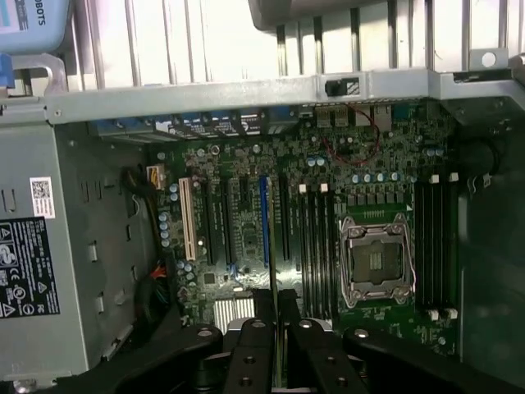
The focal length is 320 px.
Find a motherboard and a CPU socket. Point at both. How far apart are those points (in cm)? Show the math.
Motherboard: at (329, 205), depth ~ 34.5 cm
CPU socket: at (376, 258), depth ~ 35.2 cm
Gap in the image plane ~ 7.9 cm
Depth gap = 35.2 - 34.5 = 0.7 cm
Total distance = sqrt(gap in the image plane**2 + depth gap**2) = sqrt(7.9**2 + 0.7**2) = 7.9 cm
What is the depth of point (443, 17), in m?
0.344
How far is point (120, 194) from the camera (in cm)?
28.1
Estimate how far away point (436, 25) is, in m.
0.345
